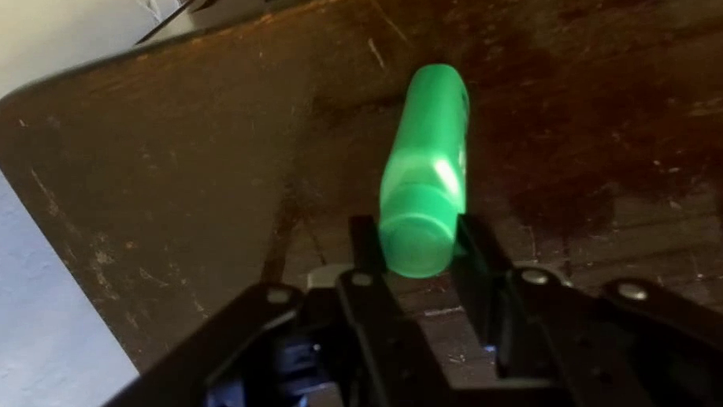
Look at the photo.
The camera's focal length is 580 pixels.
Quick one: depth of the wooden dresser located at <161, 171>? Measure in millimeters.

276 mm.

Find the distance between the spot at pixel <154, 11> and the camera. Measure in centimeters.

93.8 cm.

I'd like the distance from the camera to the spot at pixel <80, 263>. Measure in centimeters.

31.3 cm.

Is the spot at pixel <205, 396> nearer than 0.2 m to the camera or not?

Yes.

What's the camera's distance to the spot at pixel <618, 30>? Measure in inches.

9.0 in.

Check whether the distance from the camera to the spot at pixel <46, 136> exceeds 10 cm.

Yes.

